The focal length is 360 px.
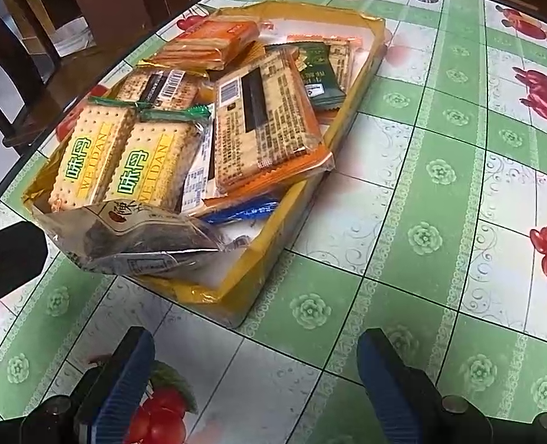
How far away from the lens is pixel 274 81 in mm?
196

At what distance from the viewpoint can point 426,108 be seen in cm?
26.3

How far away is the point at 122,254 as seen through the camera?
5.49 inches

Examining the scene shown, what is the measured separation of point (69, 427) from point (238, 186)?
13.1 cm

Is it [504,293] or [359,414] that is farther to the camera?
[504,293]

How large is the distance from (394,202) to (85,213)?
0.18 m

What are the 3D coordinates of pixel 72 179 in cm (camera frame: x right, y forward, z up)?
(-13.8, 22.1, 3.1)

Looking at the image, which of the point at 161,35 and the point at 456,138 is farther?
the point at 161,35

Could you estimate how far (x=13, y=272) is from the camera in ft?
0.28

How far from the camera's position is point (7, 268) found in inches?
3.25

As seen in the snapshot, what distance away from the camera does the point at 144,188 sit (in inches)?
8.11

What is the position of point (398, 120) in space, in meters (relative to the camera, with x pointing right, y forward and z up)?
(0.096, 0.259, 0.078)

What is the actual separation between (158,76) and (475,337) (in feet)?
0.91

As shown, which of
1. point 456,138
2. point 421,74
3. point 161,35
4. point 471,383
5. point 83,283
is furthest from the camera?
point 161,35

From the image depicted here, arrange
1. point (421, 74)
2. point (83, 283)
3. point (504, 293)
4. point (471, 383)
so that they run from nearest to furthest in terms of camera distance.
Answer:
point (471, 383)
point (504, 293)
point (83, 283)
point (421, 74)

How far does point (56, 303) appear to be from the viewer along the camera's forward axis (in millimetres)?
204

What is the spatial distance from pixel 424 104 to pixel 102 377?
28.5 centimetres

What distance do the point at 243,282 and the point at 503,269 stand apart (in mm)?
155

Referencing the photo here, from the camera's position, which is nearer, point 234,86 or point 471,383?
point 471,383

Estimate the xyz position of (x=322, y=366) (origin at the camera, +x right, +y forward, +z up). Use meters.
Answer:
(0.025, 0.171, -0.072)

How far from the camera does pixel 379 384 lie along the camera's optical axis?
91 mm

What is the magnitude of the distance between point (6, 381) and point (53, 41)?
184.3cm

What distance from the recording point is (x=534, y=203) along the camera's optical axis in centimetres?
20.6
